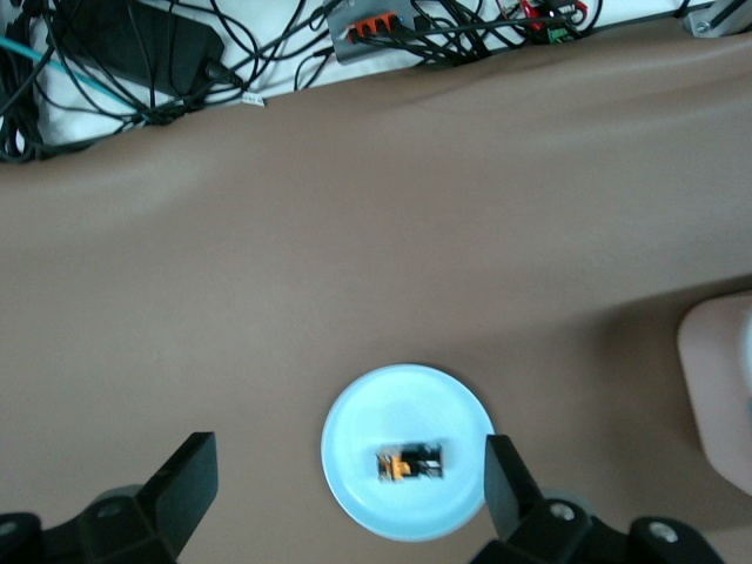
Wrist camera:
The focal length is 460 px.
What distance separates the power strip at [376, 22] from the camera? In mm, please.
498 millimeters
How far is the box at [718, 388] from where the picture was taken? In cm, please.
40.3 centimeters
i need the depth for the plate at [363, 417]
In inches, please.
19.6 inches
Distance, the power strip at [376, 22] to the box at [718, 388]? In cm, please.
49.8 centimeters
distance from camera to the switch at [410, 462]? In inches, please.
18.4 inches
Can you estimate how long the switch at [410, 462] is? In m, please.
0.069 meters
